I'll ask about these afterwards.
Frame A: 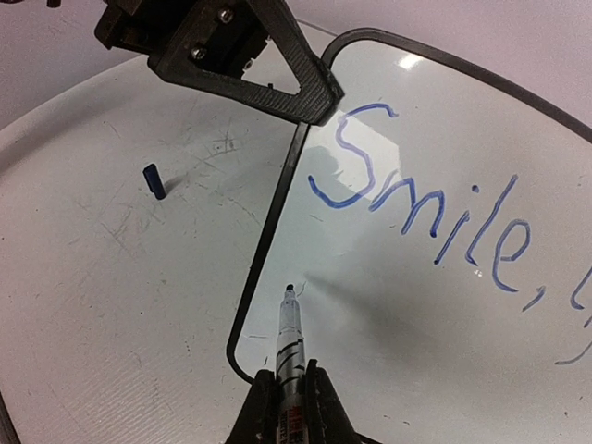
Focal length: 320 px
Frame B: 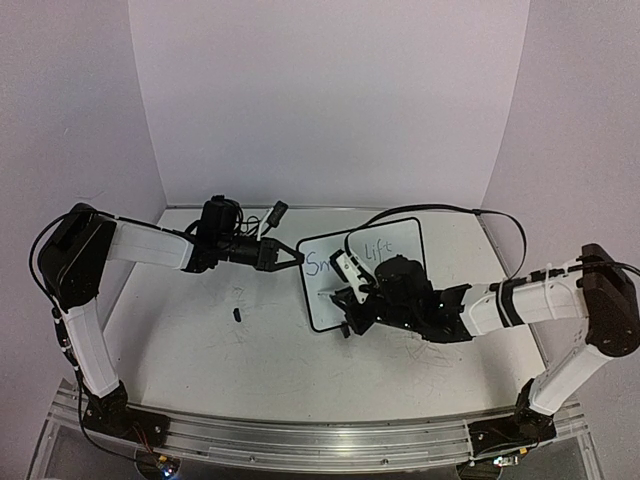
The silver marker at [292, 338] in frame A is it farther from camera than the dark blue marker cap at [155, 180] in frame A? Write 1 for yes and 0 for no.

0

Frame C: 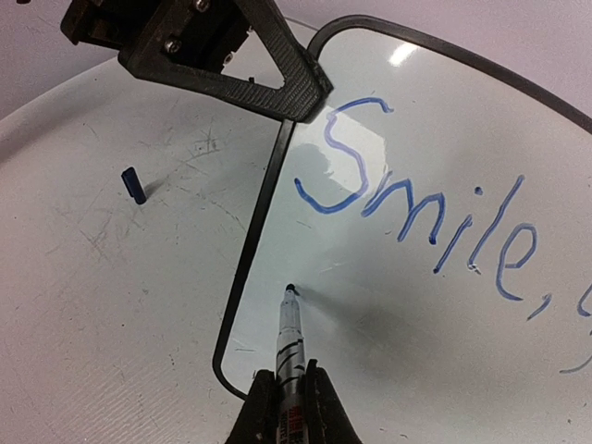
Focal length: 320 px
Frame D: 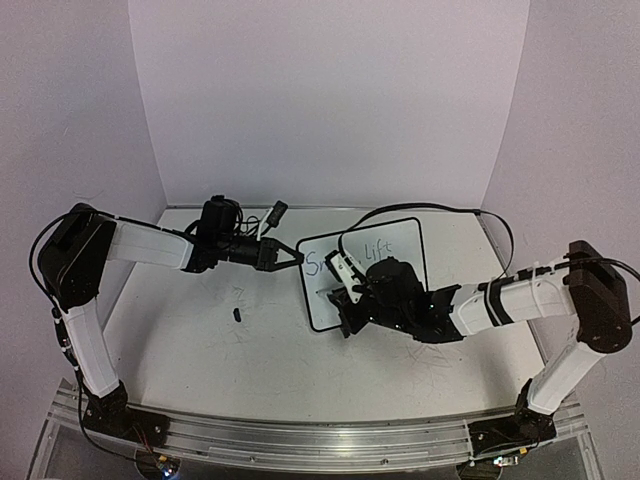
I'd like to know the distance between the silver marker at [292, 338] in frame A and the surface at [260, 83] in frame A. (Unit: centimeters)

42.0cm

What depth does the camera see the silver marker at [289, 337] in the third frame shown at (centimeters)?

10.9cm

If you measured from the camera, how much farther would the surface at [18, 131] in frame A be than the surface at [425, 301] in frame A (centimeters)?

23.6cm

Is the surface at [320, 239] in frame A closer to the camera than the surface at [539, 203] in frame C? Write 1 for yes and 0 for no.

0

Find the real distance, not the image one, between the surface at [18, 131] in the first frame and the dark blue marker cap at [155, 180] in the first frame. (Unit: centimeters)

33.5cm

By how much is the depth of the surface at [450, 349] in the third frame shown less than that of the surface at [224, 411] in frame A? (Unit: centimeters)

7.6cm

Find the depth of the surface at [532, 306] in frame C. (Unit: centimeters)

10.3cm

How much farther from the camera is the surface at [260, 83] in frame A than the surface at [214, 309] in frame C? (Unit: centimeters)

21.3cm

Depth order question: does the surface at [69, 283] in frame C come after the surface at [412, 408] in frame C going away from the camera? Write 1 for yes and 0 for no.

1

